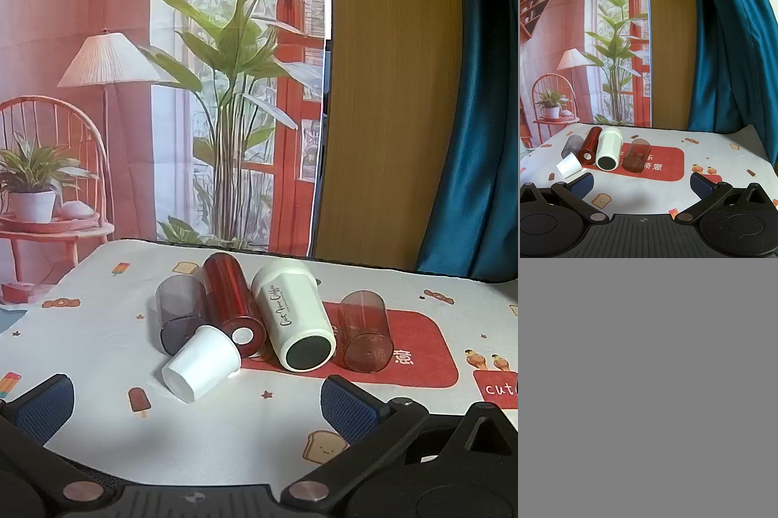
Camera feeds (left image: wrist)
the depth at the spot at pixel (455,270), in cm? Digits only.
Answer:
73.3
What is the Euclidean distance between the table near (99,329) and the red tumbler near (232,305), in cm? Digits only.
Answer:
18.6
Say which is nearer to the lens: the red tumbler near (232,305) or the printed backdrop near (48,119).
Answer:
red tumbler
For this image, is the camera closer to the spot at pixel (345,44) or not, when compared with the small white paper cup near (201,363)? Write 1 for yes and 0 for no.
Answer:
0
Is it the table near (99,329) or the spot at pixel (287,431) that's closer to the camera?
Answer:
spot at pixel (287,431)
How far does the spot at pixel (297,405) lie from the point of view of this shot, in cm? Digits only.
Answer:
39.7
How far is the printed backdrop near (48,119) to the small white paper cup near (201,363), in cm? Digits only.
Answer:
73.3
